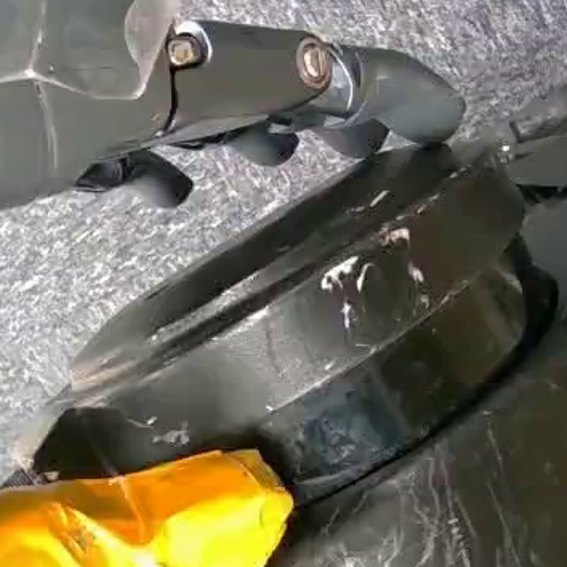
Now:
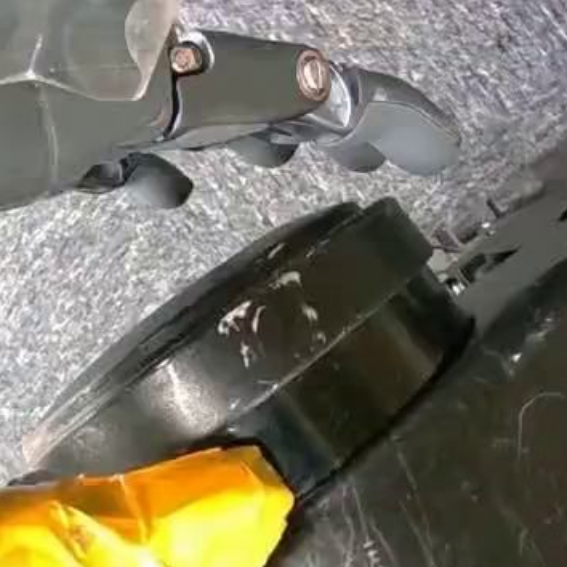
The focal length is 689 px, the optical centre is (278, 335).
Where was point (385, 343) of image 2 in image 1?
[474, 309]
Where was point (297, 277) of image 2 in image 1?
[406, 235]
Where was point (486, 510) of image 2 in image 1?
[564, 492]
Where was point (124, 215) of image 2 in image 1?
hidden
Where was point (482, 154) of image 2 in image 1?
[512, 71]
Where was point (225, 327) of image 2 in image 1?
[328, 283]
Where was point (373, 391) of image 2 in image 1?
[465, 360]
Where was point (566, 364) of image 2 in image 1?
out of view
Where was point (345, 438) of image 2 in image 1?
[433, 407]
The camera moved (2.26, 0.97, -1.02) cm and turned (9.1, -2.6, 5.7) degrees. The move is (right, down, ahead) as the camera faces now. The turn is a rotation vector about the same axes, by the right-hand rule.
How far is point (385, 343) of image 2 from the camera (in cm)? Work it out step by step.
Match in image 1: (474, 309)
Lens distortion: small
Without the rotation = (474, 309) rotated by (-9.1, 2.6, -5.7) degrees = (511, 398)
Disparity in x = 511 - 385 = 126 px
Pixels from centre = 511 - 278 = 233 px
Depth = (focal length * move right - pixels from centre * move ahead) / disparity = (689 * 2.26 - 233 * (-1.02)) / 126 = (1557.14 - (-237.66)) / 126 = 1794.8 / 126 = 14.2 cm
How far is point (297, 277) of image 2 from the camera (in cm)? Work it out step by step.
Match in image 1: (406, 235)
Lens distortion: small
Without the rotation = (406, 235) rotated by (-9.1, 2.6, -5.7) degrees = (432, 331)
Disparity in x = 432 - 297 = 135 px
Pixels from centre = 432 - 278 = 154 px
Depth = (focal length * move right - pixels from centre * move ahead) / disparity = (689 * 2.26 - 154 * (-1.02)) / 135 = (1557.14 - (-157.08)) / 135 = 1714.22 / 135 = 12.7 cm
